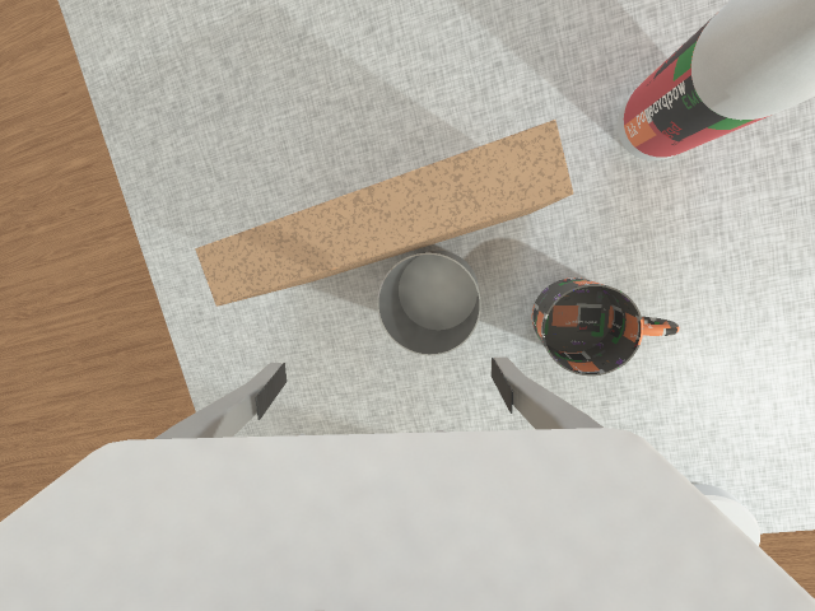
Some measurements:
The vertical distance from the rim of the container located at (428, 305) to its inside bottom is 87 millimeters.
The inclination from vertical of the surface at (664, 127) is 0 deg.
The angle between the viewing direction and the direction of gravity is 14 deg.
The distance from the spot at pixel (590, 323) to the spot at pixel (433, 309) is 157 millimeters.
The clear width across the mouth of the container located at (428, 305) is 83 millimeters.
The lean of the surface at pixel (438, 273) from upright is 90 deg.
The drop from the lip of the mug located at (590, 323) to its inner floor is 61 millimeters.
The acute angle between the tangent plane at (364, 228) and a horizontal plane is 0 deg.
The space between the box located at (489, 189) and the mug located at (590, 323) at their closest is 71 millimeters.
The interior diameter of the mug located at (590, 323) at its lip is 76 millimeters.
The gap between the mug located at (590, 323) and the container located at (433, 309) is 55 millimeters.
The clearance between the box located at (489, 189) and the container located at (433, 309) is 5 millimeters.
